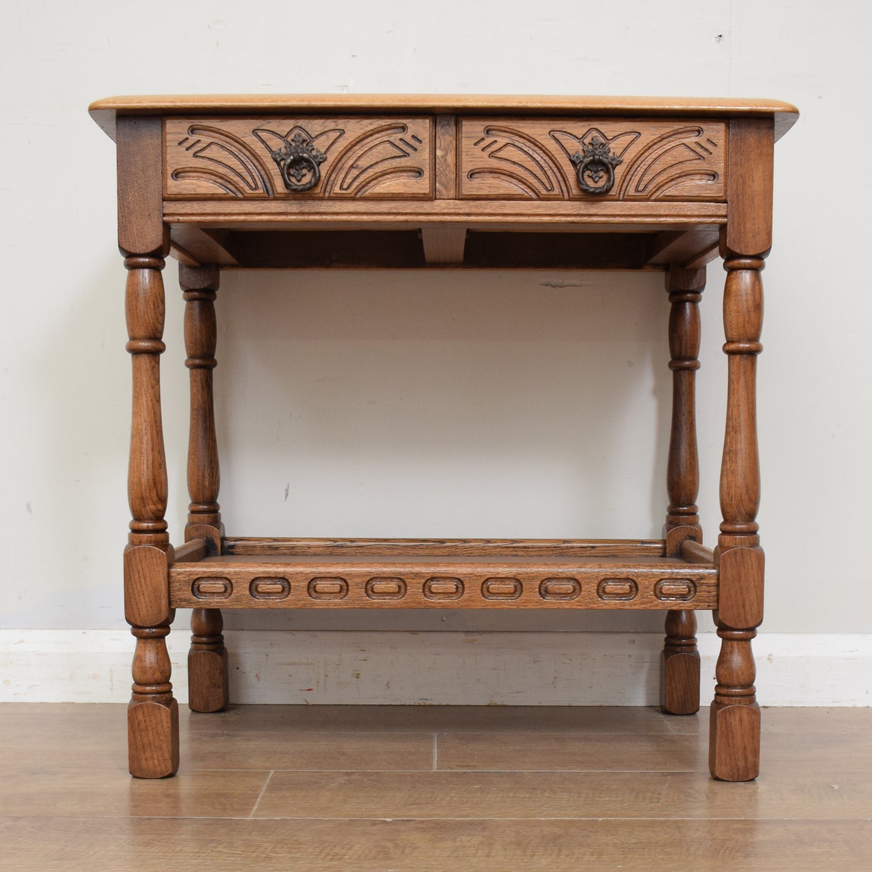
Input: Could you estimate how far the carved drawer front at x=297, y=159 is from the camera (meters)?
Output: 1.36 m
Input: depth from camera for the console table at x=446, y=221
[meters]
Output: 1.38 m
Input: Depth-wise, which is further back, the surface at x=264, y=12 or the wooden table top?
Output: the surface at x=264, y=12
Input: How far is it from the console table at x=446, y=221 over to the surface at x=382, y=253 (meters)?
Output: 0.30 m
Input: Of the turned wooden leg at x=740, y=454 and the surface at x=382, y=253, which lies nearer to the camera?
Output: the turned wooden leg at x=740, y=454
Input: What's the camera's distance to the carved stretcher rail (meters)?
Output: 1.40 m
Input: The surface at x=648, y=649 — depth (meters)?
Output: 1.71 m
